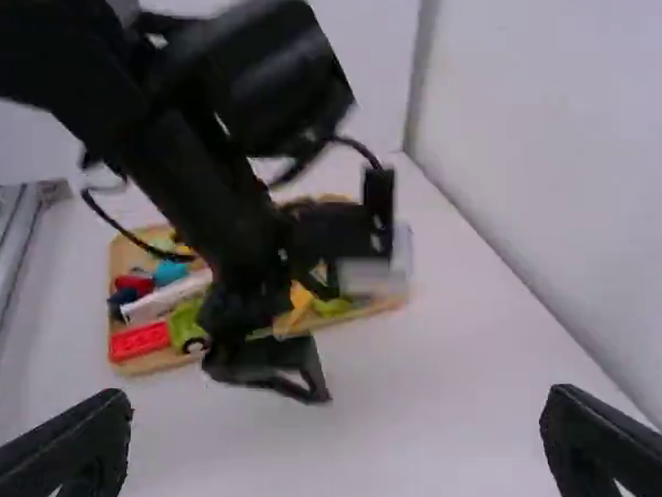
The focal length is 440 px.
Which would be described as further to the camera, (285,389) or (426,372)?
(426,372)

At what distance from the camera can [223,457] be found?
42.0cm

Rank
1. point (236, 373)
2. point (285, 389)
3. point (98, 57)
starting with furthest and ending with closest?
point (285, 389)
point (236, 373)
point (98, 57)

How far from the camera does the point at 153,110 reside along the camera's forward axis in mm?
201

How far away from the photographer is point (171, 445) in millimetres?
428

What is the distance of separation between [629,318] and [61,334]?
672 mm

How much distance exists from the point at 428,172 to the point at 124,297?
0.602 meters

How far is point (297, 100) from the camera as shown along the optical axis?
21.1cm

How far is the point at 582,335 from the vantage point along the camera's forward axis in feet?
1.833

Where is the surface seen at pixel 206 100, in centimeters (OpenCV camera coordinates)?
(-6.0, -7.2, 21.2)

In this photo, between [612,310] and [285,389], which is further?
[612,310]

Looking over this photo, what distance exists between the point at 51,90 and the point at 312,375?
0.189 m

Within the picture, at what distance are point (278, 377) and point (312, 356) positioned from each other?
1.68 inches

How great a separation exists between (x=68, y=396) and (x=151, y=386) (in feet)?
0.281

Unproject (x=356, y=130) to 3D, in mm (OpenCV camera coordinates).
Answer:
(50, -230, 849)

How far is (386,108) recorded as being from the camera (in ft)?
2.760

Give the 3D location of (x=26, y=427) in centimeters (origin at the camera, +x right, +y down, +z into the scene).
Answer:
(-30.9, 18.1, 43.8)

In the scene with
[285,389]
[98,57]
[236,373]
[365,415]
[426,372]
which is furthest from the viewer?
[426,372]

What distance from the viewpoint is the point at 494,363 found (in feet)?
1.673

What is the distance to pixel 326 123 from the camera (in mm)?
226

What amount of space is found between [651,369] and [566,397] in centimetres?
50.9

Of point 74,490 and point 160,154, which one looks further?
point 160,154

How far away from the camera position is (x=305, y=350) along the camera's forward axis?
0.808ft
